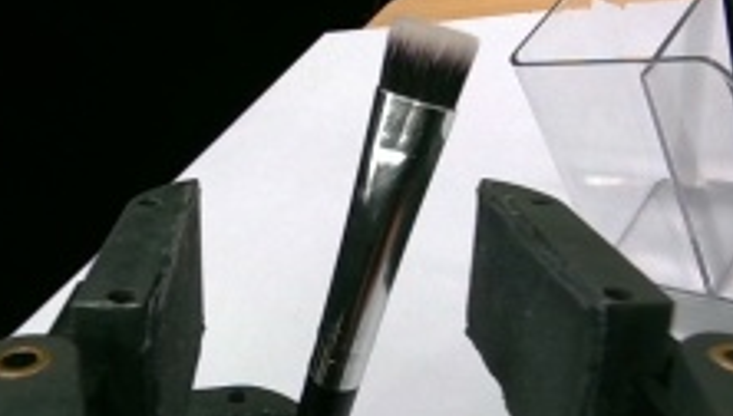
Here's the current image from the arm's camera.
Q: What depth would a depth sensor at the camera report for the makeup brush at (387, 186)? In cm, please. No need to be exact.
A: 9 cm
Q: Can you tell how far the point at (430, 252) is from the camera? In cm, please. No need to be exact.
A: 34 cm
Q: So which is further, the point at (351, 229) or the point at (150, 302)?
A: The point at (351, 229)
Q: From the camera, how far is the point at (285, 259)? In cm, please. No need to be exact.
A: 39 cm
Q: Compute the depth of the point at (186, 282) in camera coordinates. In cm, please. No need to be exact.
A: 9 cm
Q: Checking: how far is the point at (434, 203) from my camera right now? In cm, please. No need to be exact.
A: 37 cm
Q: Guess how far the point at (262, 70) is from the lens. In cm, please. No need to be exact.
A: 156 cm
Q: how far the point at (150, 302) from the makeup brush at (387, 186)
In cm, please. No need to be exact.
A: 3 cm
